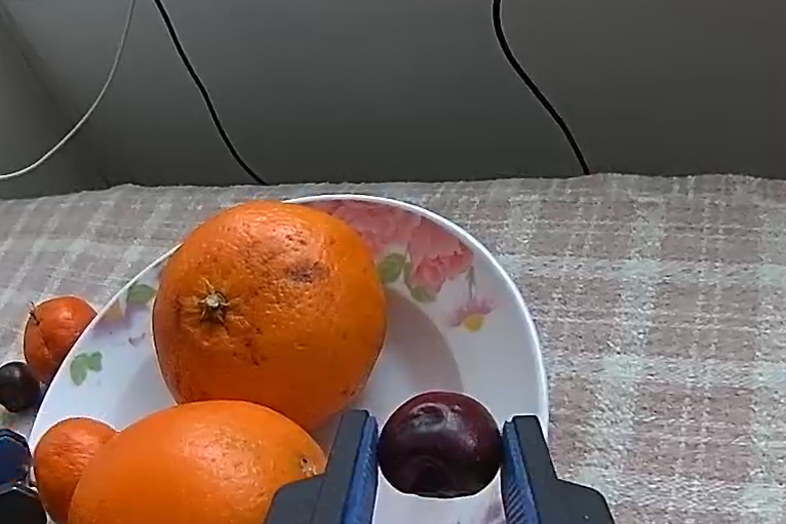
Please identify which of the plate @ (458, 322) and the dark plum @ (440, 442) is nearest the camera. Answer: It's the dark plum.
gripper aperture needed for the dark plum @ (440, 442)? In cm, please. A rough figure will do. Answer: About 2 cm, judging by the image.
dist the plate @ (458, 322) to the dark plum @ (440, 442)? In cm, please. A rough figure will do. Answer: I'd say 8 cm.
